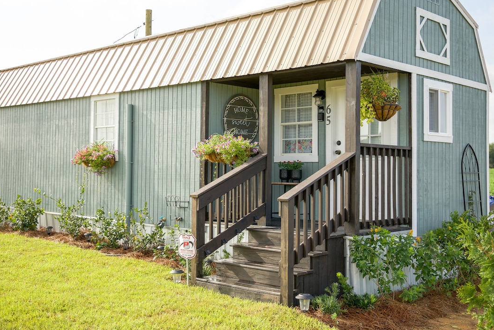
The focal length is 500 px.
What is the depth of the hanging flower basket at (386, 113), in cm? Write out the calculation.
Endpoints: (373, 110), (401, 108)
Physical span ≈ 36.4 cm
Span in pixels = sqrt((401 - 373)^2 + (110 - 108)^2) = 28 px
Distance from the camera = focal length * physical span / span in pixels = 500 * 36.4 / 28 = 650.0 cm
